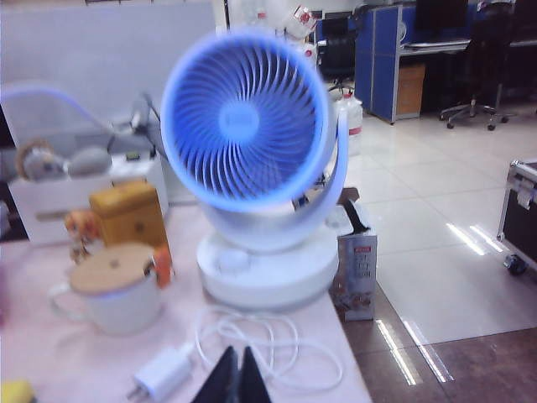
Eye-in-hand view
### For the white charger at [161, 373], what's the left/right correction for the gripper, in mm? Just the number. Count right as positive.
-109

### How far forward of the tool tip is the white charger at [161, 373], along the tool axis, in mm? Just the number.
177

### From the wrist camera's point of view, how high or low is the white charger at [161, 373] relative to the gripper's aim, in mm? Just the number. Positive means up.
-273

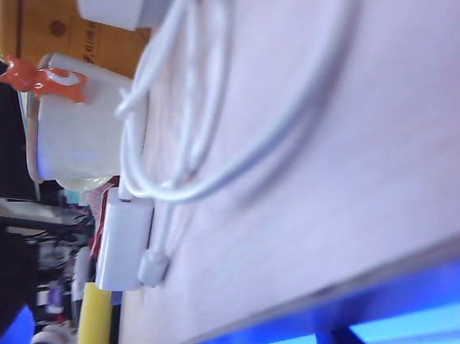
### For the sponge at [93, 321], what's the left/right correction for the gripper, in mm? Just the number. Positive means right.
-87

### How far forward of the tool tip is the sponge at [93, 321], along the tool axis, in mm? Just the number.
125

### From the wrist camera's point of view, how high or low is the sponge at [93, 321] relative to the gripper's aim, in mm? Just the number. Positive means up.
-191

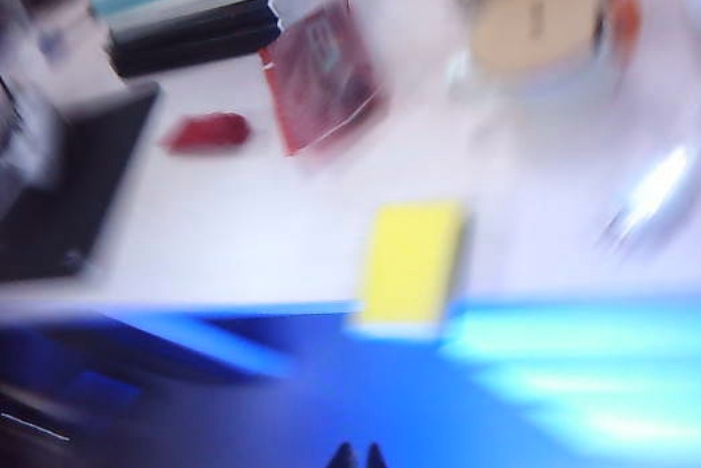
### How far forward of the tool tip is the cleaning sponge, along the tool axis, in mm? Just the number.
290

